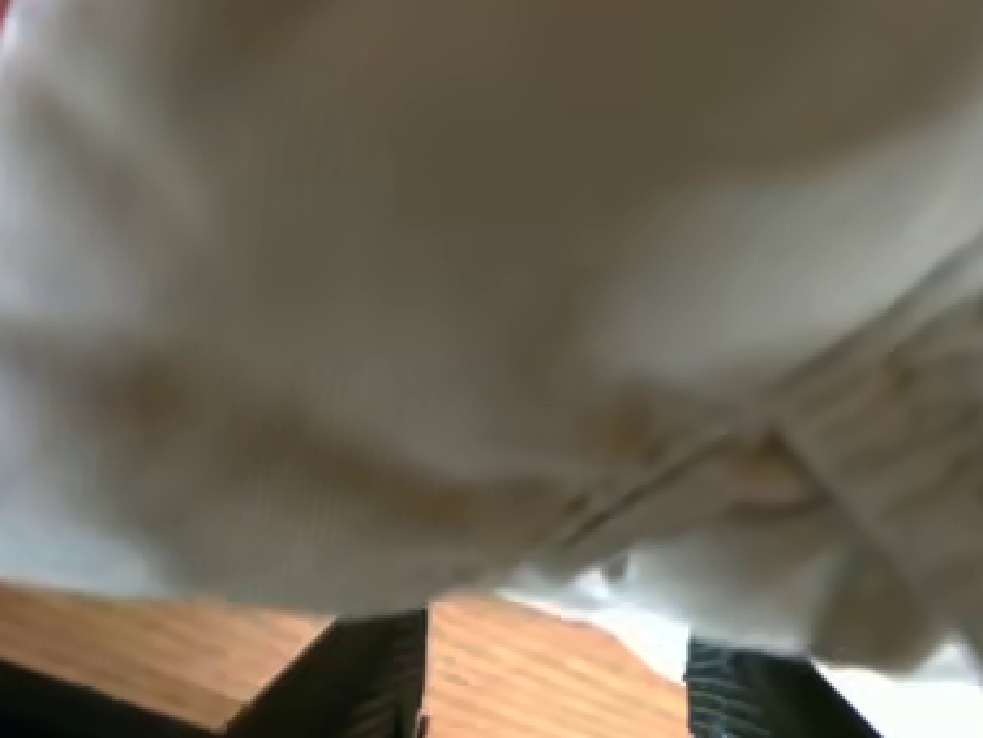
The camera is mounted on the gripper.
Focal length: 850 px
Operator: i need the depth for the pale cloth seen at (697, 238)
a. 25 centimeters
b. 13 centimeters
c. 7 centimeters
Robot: c
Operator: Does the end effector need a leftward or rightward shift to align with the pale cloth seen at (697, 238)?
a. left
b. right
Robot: b
